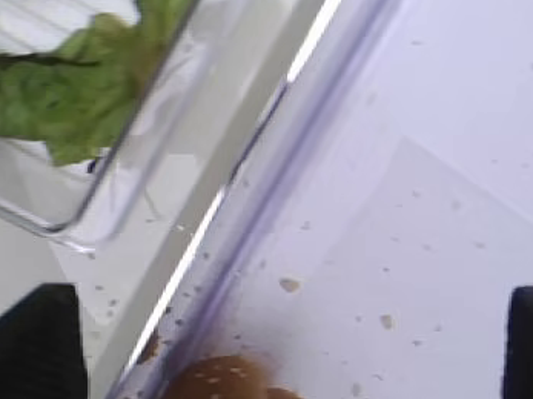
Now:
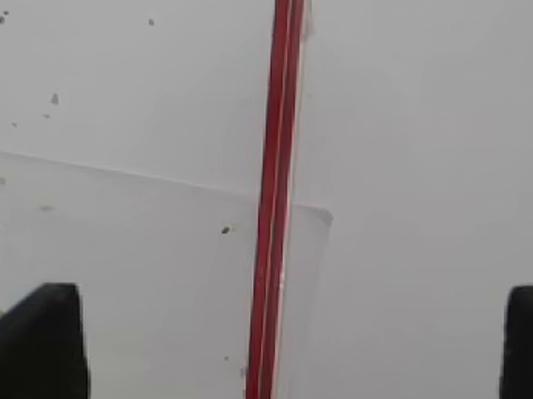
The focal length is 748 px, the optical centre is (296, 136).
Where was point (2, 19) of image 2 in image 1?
out of view
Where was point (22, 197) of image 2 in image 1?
[466, 227]
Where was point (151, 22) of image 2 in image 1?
out of view
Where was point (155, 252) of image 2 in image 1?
out of view
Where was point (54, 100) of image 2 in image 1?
out of view
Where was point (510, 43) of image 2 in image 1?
out of view
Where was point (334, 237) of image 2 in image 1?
out of view
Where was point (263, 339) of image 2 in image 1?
out of view
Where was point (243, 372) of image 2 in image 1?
out of view
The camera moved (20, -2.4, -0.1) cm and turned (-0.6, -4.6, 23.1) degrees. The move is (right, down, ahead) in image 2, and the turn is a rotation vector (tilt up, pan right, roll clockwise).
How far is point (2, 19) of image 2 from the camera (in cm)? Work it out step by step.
Same point in image 1: out of view, so can't triangulate
Depth by eye: about 27.4 cm
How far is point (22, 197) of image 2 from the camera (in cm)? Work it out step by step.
Same point in image 1: (466, 227)
Lens distortion: small
Corrected for the turn = (466, 227) rotated by (0.6, 4.6, -23.1) degrees = (550, 134)
Shift in x = 550 - 22 = 528 px
Pixels from centre = 550 - 296 = 254 px
Depth = (focal length * move right - pixels from centre * move ahead) / shift = (748 * 20 - 254 * (-0.1)) / 528 = (14960 - (-25.4)) / 528 = 14985.4 / 528 = 28.4 cm
